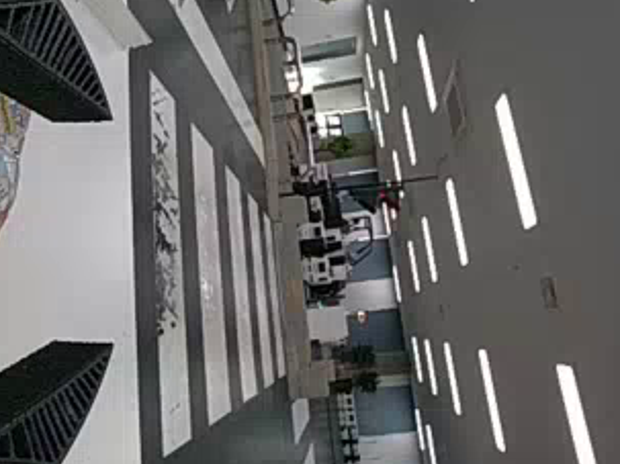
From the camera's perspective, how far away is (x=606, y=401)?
3267 millimetres

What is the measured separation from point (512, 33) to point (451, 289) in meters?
4.427

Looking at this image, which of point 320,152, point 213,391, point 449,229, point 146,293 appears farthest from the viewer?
point 320,152

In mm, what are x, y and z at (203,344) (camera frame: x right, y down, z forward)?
(-745, 784, 3039)

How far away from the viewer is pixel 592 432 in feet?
11.529

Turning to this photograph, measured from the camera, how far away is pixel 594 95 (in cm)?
294.4

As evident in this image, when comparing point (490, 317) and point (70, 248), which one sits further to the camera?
point (490, 317)

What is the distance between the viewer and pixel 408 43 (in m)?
8.130

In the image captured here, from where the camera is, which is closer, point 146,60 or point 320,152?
point 146,60

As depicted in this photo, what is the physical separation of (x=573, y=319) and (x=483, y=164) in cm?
211.4

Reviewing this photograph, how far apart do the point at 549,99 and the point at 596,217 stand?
1.009 metres

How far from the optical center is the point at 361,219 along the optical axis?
41.663 ft

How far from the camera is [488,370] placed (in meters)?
5.943

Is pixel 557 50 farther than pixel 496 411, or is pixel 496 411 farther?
pixel 496 411

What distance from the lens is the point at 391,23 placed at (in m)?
9.292

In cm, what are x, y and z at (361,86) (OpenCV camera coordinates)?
(137.5, -401.6, 1241.0)

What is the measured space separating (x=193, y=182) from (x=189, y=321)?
3.498 feet

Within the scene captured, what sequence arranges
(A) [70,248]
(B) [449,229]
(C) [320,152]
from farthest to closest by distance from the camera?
(C) [320,152]
(B) [449,229]
(A) [70,248]

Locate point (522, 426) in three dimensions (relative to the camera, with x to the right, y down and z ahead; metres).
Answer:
(2.246, 2.072, 4.941)

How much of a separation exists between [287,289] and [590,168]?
191.28 inches

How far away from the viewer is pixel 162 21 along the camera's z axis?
3.058 meters

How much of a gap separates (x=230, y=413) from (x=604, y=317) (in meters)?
2.742

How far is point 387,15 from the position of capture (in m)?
9.405
